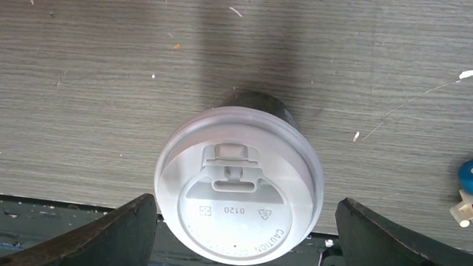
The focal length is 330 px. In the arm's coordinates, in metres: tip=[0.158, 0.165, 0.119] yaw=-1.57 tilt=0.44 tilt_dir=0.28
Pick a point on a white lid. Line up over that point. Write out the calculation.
White lid: at (239, 183)
Going straight down, the gripper lands at: (248, 195)
Error right in the picture: about -0.004 m
Error up in the picture: about 0.005 m
Picture right, in the arm's axes = (cos(yaw), sin(yaw)) = (cos(-1.57), sin(-1.57)) = (0.001, -1.000)
Picture up, in the arm's axes = (-sin(yaw), cos(yaw)) = (1.000, 0.001)
Move = error right * picture right + error up * picture up = -0.004 * (0.001, -1.000) + 0.005 * (1.000, 0.001) = (0.005, 0.004) m
Target = tip + move = (0.158, 0.165) + (0.005, 0.004) = (0.163, 0.169) m
Length of the move = sqrt(0.005^2 + 0.004^2) = 0.006 m
Lined up before moving (within 0.02 m)? 0.006 < 0.02, so yes
